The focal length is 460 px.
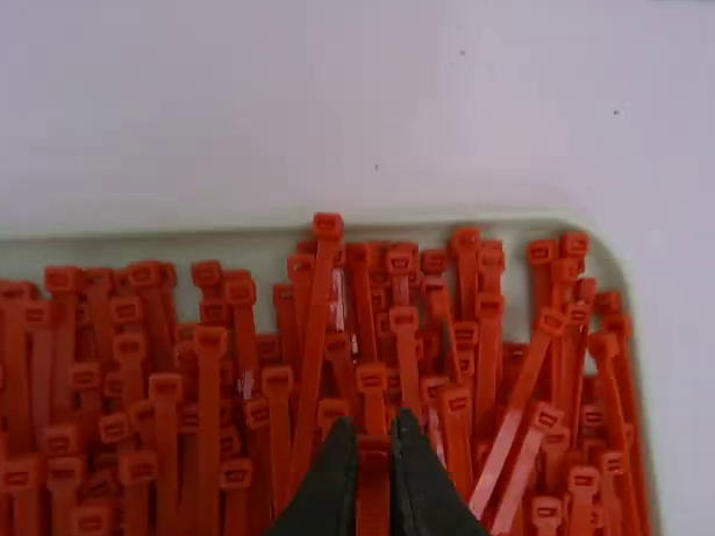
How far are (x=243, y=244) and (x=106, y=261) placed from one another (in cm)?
4.5

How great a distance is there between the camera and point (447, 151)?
179 millimetres

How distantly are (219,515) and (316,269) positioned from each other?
0.257 ft

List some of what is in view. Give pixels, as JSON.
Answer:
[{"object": "single orange cable tie", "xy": [372, 488]}]

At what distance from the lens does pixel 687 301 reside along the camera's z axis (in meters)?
0.180

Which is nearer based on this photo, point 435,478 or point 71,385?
point 435,478

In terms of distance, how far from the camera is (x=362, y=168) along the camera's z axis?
17.4 centimetres

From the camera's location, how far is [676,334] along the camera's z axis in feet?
0.581

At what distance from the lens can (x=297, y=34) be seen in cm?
18.0

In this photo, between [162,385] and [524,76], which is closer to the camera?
[162,385]

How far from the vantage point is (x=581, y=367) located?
15.8 cm

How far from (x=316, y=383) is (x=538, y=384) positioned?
0.254 feet

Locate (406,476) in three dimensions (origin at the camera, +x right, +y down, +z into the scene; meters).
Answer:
(0.007, 0.031, 0.066)

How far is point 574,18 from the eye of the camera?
0.643 feet

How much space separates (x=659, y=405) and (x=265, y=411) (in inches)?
5.92

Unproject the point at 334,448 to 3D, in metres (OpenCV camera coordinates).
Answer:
(-0.004, 0.030, 0.075)

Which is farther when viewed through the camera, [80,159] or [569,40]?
[569,40]

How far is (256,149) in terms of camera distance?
17.0 centimetres
